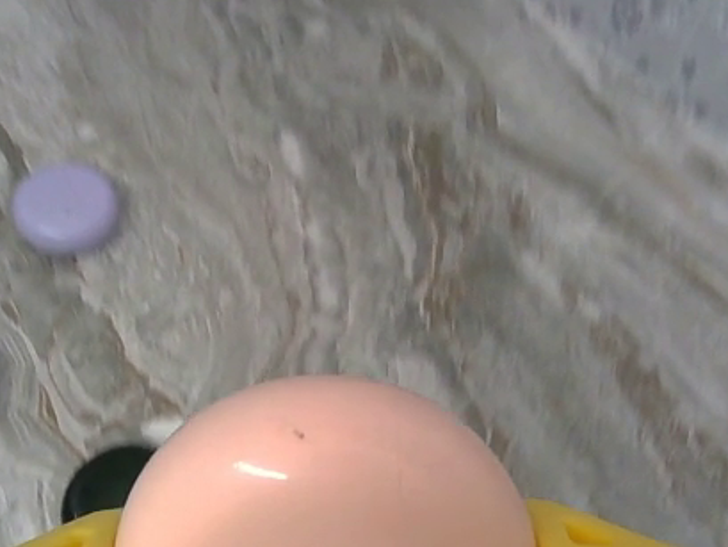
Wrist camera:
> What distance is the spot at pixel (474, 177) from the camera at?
16.6 in
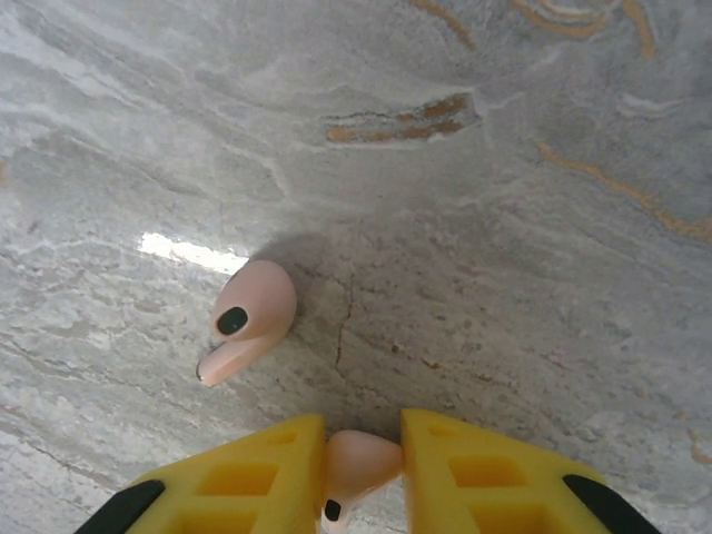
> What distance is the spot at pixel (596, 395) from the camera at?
3.3 in
